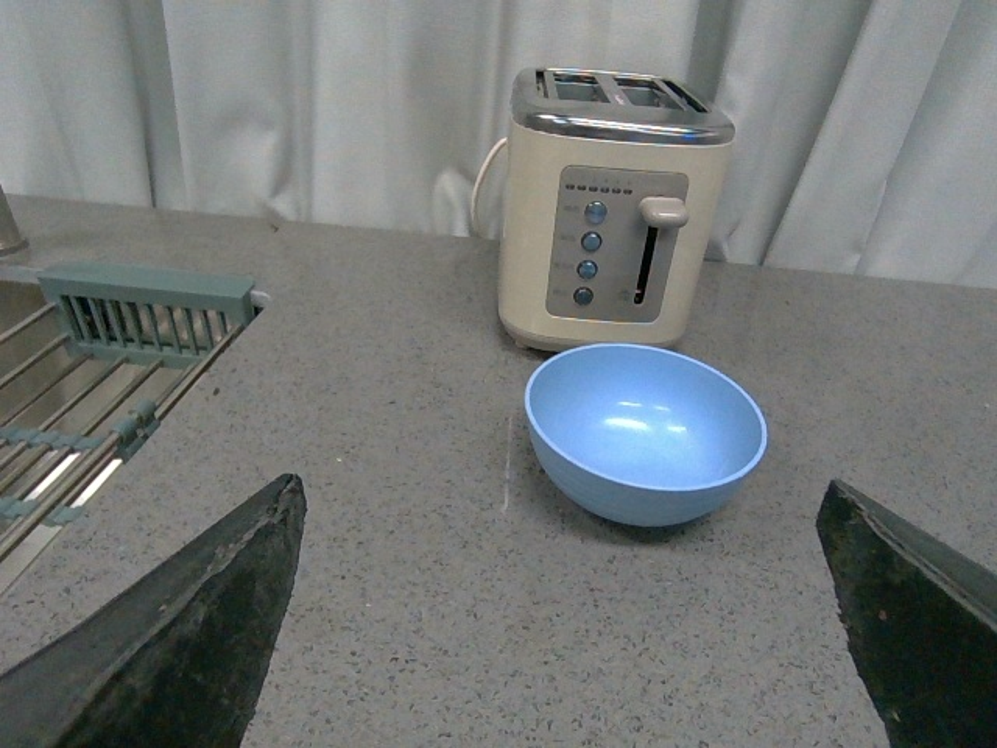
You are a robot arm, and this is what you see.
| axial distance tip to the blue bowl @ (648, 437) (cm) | 26.0 |
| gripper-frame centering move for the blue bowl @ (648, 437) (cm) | 9.0 right; 17.0 down |
